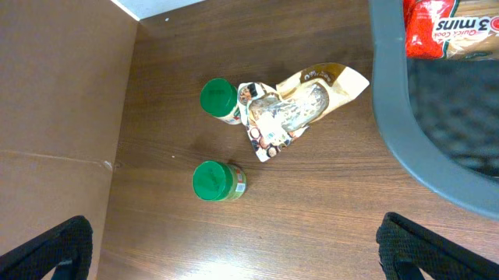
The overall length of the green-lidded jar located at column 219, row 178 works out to 9.4 centimeters.
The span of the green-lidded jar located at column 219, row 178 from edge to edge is 6.1 centimeters.
